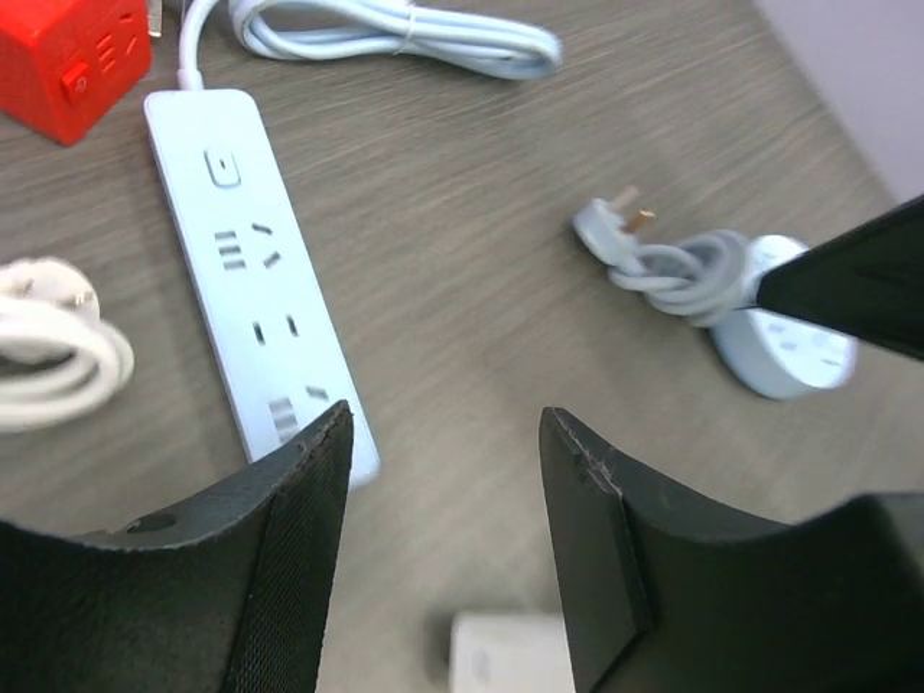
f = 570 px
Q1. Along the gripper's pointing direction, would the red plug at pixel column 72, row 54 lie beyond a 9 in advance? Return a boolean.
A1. False

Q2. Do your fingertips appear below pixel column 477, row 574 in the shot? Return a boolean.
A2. False

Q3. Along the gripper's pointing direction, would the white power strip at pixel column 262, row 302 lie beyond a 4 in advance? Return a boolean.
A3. False

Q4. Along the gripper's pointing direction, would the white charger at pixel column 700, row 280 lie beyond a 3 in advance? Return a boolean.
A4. True

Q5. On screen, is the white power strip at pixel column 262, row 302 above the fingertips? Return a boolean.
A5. True

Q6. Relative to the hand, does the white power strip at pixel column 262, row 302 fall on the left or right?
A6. Left

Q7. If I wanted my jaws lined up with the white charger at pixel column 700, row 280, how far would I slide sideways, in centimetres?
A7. 13.4 cm to the right

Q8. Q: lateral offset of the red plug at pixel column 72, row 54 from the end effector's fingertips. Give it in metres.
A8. 0.138 m to the left

